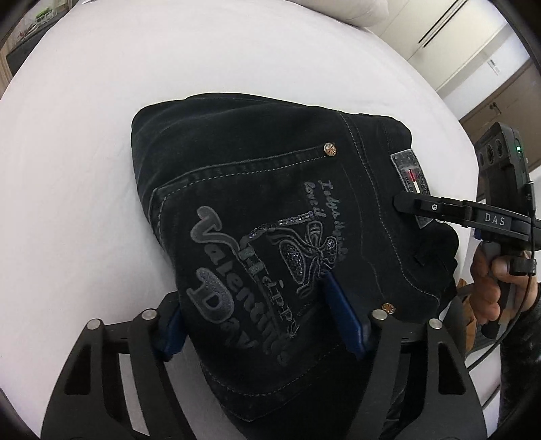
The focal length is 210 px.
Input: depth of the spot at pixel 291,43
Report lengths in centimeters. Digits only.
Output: 29.2
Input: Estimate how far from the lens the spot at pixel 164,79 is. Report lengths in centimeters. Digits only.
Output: 17.8
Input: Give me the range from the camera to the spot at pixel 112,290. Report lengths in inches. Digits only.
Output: 4.3
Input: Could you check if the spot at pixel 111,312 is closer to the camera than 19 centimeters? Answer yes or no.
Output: Yes
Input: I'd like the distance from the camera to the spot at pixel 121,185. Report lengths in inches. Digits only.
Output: 5.3
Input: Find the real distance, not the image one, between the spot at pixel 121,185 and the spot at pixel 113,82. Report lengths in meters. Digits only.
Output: 0.159
